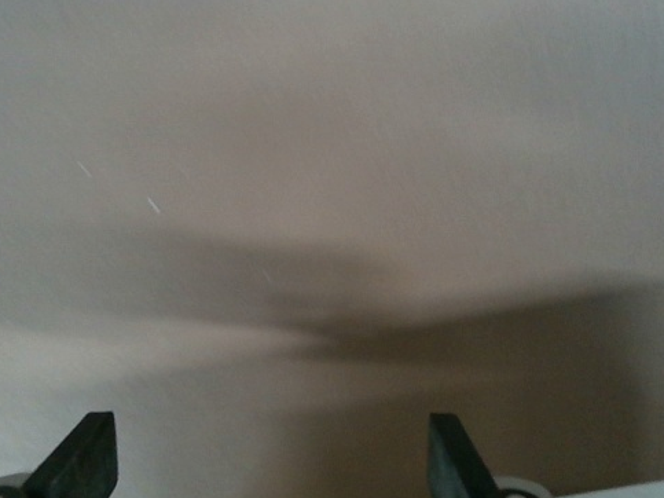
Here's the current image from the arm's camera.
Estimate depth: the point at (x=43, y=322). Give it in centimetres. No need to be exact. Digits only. 21
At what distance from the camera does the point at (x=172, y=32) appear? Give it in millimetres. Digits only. 152
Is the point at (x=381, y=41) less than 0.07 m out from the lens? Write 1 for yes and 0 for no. 0
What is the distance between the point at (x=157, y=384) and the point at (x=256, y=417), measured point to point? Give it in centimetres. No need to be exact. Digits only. 4
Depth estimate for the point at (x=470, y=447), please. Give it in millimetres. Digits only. 133
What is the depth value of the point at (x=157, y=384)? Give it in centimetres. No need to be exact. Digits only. 22
